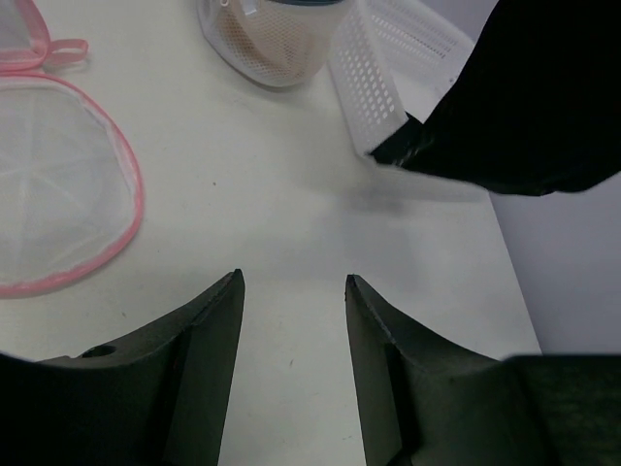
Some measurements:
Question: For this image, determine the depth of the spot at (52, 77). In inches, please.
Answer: 11.1 in

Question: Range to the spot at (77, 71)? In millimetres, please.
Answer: 306 mm

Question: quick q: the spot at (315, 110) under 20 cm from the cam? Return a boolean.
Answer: false

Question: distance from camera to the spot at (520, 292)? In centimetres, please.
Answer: 69.9 cm

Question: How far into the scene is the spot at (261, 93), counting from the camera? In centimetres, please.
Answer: 43.6 cm

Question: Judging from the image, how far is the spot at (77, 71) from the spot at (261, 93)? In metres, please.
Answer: 0.189 m

